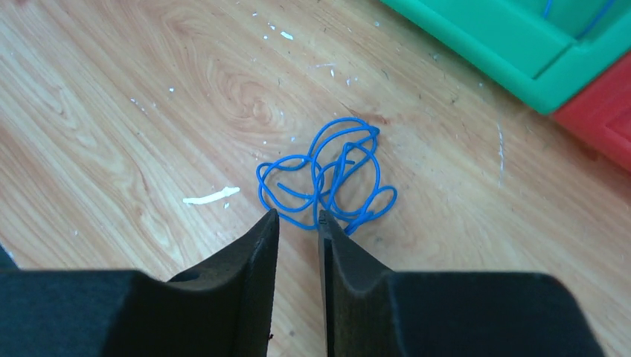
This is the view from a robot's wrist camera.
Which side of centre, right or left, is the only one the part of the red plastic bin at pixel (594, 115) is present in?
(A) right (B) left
(A) right
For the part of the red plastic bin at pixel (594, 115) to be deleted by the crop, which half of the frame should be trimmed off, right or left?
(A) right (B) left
(A) right
